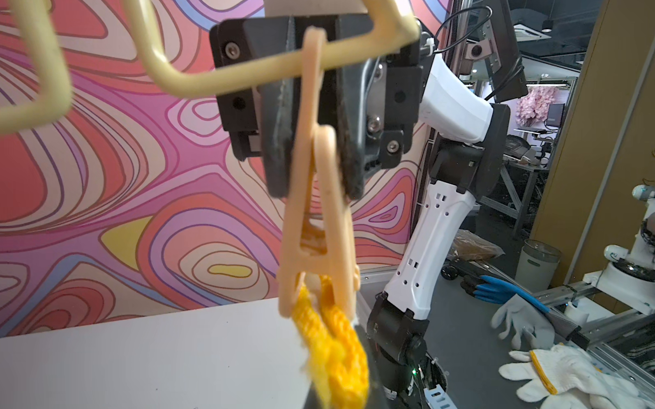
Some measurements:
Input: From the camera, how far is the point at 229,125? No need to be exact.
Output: 14 cm, roughly.
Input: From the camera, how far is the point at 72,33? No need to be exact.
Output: 44 cm, roughly.
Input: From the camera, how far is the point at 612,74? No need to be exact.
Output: 170 cm, roughly.
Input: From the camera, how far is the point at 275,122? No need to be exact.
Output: 7 cm, roughly.
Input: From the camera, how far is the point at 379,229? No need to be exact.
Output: 76 cm, roughly.
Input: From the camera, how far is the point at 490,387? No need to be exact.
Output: 49 cm, roughly.
